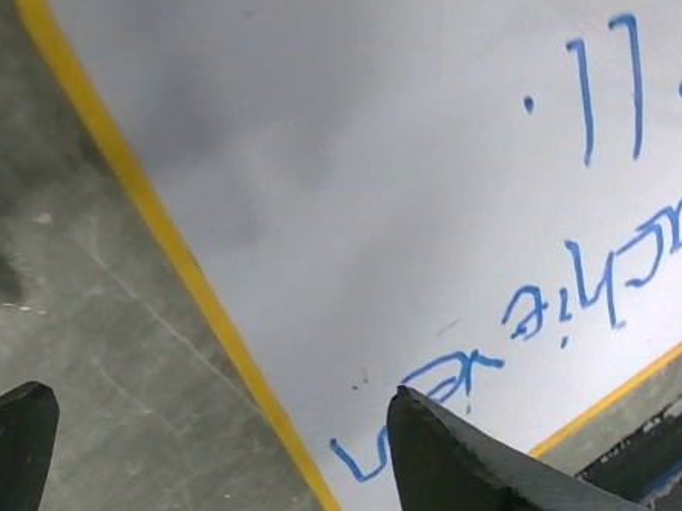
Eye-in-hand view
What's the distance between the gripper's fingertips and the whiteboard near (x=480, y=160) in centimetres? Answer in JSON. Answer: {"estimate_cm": 11.6}
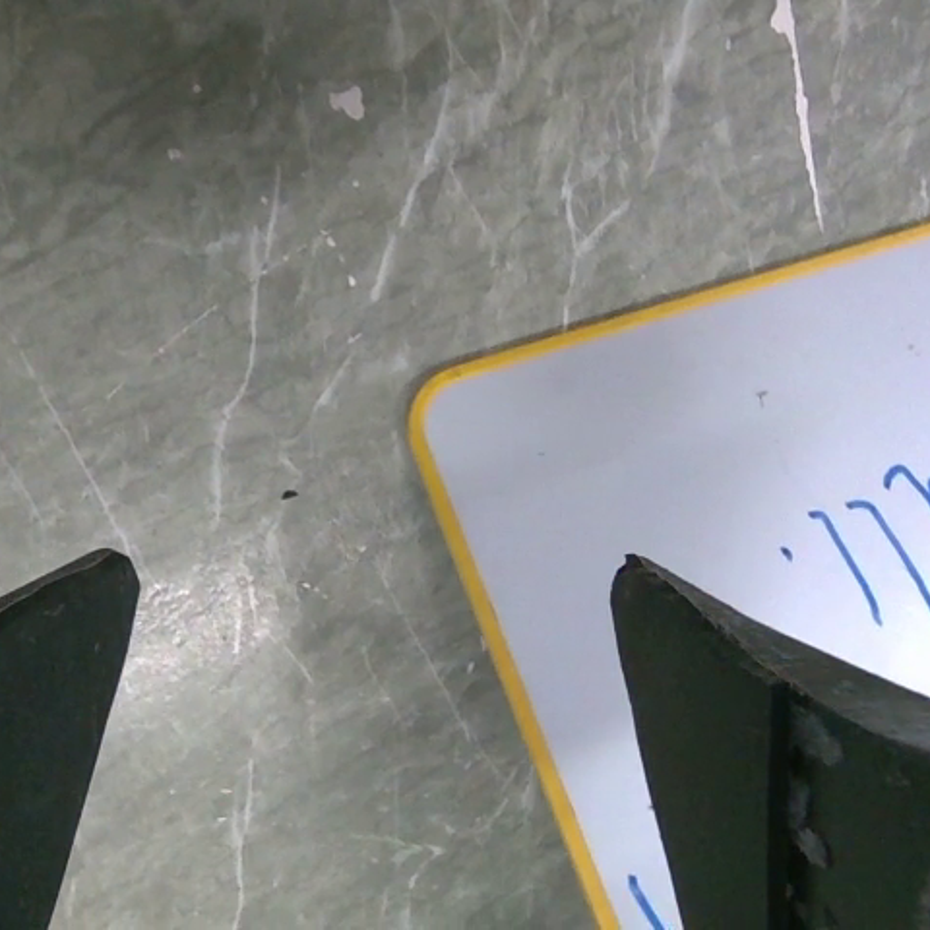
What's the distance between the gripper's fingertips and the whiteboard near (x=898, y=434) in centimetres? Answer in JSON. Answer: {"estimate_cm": 27.2}
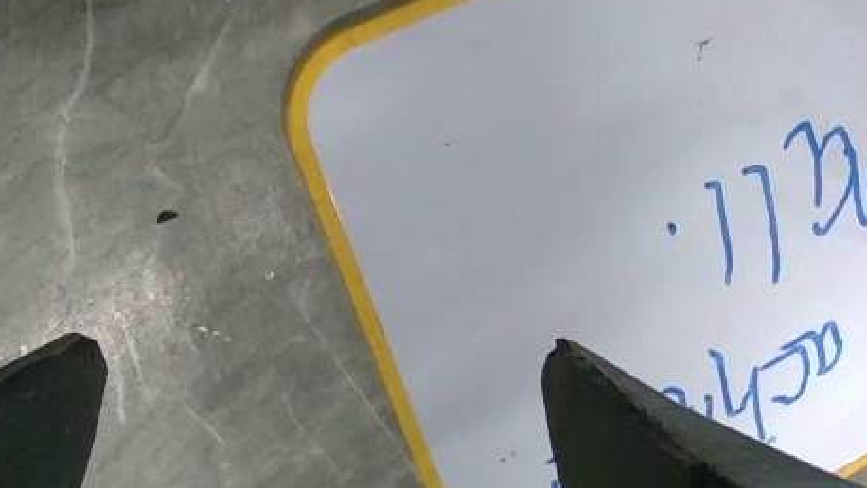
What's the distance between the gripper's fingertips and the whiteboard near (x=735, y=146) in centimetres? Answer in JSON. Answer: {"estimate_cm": 20.5}
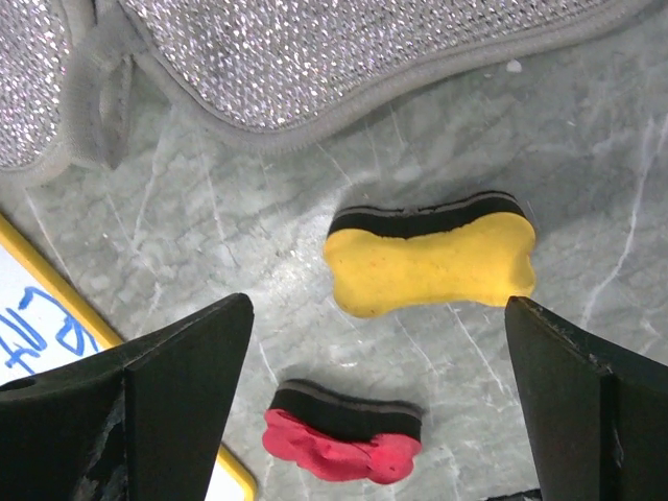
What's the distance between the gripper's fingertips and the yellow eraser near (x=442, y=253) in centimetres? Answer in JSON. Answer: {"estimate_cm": 2.7}
